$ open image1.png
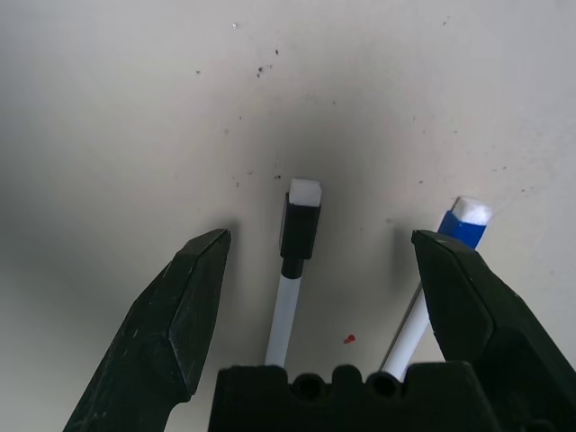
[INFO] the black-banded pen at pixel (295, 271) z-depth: 6.1 in
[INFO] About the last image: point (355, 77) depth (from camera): 5.0 in
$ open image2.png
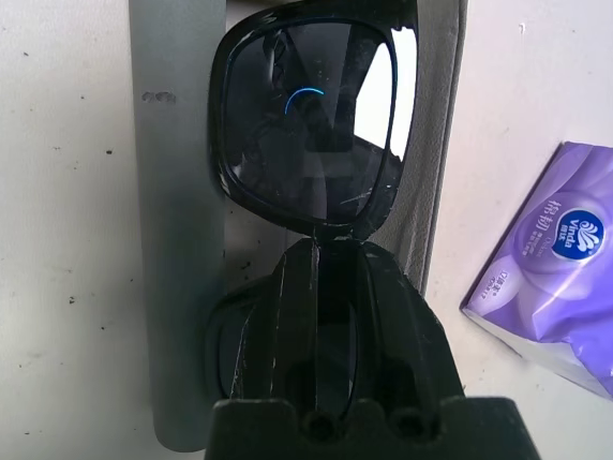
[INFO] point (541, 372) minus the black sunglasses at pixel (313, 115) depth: 9.5 in
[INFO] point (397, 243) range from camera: 5.8 in
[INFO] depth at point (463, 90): 8.0 in
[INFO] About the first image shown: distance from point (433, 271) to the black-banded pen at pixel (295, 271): 2.5 in
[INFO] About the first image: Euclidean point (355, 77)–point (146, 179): 3.5 in
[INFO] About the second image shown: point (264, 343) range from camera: 3.4 in
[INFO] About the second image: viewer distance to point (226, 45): 4.1 in
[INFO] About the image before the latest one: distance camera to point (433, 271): 4.2 in
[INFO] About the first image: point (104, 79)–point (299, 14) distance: 2.8 in
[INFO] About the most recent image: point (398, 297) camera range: 3.7 in
